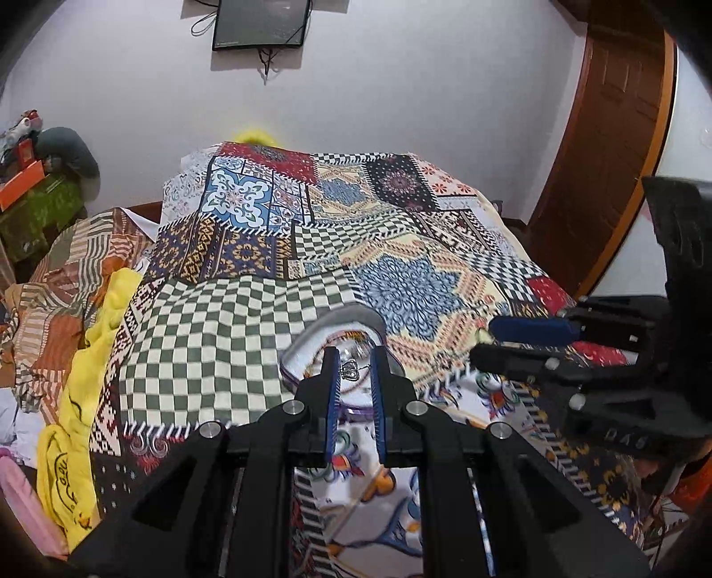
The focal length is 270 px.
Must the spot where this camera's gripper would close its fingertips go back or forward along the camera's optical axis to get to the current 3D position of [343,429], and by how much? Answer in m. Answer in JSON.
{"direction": "forward", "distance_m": 0.072}

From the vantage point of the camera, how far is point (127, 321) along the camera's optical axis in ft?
0.851

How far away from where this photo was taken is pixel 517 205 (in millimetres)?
1902

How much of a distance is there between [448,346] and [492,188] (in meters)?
1.888

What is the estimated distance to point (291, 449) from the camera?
66 millimetres

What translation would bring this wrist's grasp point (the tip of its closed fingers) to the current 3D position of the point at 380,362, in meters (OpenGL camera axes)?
(0.010, 0.003, 0.019)

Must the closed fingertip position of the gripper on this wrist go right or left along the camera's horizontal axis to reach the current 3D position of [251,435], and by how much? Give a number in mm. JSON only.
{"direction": "left", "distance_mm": 31}

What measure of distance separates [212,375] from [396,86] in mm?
1449

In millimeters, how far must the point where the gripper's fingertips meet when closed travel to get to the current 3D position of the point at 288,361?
100

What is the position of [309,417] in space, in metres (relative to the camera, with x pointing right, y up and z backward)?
(-0.015, -0.041, -0.078)

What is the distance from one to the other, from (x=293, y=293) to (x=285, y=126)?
116.6 cm

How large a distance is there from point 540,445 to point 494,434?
16.5cm

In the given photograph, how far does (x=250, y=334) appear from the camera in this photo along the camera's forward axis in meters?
0.249

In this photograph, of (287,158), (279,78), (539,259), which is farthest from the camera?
(539,259)

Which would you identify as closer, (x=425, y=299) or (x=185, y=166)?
(x=425, y=299)

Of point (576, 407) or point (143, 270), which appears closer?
point (576, 407)

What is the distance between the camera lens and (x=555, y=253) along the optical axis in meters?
1.597

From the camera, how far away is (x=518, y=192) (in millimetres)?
1811

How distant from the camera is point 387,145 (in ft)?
4.412

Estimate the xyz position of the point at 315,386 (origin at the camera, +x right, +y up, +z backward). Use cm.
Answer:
(-1.5, -3.6, -9.4)

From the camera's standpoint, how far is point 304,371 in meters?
0.211

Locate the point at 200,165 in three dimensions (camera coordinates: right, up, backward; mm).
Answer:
(-311, 240, -439)

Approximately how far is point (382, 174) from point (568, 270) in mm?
1579

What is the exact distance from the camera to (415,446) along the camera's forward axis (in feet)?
0.222

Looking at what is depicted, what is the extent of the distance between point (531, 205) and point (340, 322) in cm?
231.1

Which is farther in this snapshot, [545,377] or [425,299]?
[425,299]

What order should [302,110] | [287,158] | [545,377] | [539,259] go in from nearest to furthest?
[545,377] → [287,158] → [302,110] → [539,259]
